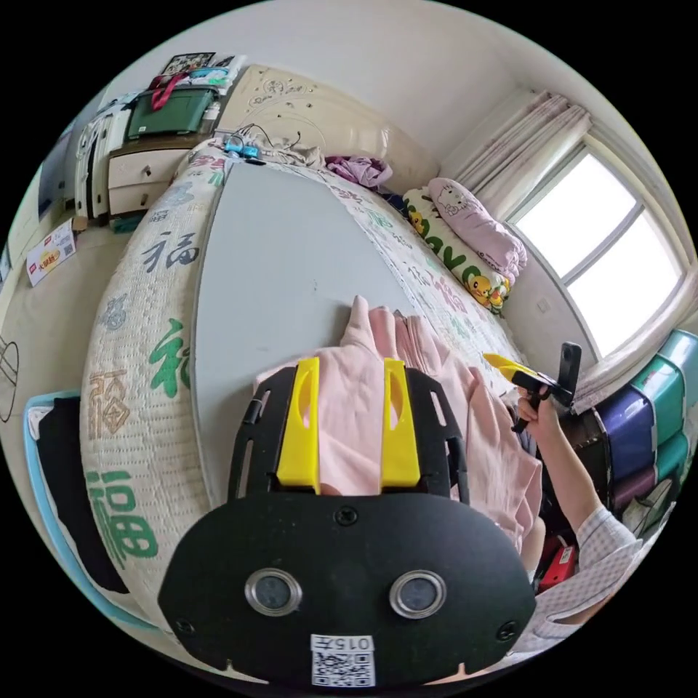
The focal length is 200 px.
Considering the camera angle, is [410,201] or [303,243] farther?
[410,201]

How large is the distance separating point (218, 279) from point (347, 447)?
0.936ft

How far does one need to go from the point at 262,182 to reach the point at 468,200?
1276mm

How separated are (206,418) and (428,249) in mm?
1343

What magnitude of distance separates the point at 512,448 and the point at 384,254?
0.667m

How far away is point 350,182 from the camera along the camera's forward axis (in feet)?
3.767

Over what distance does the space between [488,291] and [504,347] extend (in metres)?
0.360

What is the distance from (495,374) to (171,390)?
86.5 cm

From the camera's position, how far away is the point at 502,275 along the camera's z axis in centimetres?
99.9

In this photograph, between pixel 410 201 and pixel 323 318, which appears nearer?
pixel 323 318

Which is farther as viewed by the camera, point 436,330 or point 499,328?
point 499,328

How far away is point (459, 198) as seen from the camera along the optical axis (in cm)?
100.7

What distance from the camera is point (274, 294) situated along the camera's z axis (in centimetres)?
28.8

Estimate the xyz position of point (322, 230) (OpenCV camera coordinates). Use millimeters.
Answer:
(-81, -343, 490)

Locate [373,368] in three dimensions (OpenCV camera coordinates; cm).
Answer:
(3.0, 1.8, 28.4)

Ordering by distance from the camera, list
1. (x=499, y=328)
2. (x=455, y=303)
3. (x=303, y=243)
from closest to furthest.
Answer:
(x=303, y=243) → (x=455, y=303) → (x=499, y=328)

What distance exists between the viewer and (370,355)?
289 millimetres

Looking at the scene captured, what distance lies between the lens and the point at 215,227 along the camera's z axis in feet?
0.958

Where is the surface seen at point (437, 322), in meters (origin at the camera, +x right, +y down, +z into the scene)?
(0.243, -0.096, 0.547)

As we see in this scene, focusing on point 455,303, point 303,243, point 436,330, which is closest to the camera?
point 303,243

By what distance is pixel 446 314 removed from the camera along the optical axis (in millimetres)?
630

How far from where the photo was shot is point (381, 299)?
43.5cm

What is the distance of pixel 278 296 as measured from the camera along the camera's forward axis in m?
0.290
